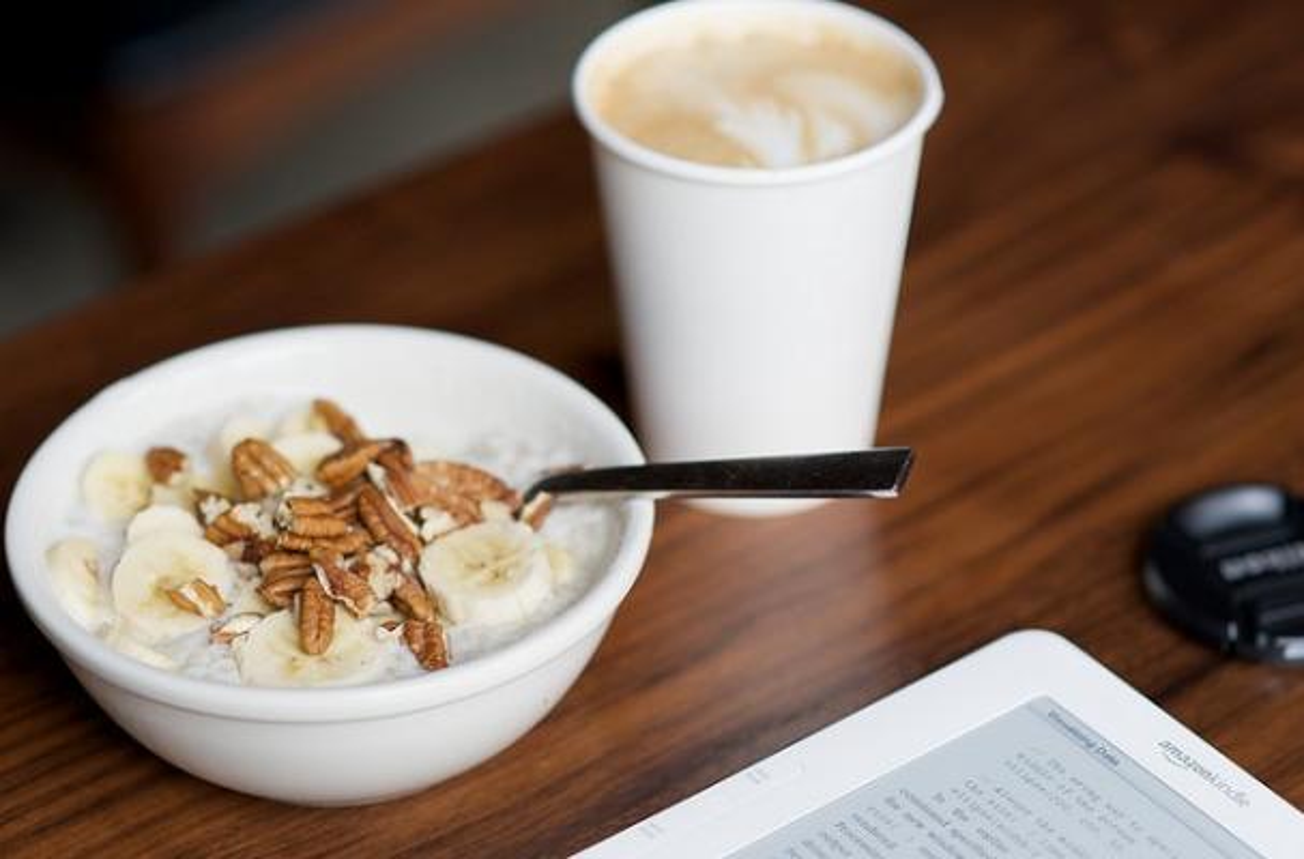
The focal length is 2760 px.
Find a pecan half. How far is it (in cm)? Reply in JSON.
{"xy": [389, 525], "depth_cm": 64.5}
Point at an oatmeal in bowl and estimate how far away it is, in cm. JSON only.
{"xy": [329, 552], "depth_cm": 63.2}
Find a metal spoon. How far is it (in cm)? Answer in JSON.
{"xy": [744, 477], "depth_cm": 64.9}
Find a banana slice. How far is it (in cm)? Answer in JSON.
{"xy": [306, 668], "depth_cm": 61.0}
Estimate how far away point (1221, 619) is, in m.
0.663
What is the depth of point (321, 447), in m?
0.678
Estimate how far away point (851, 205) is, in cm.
66.5
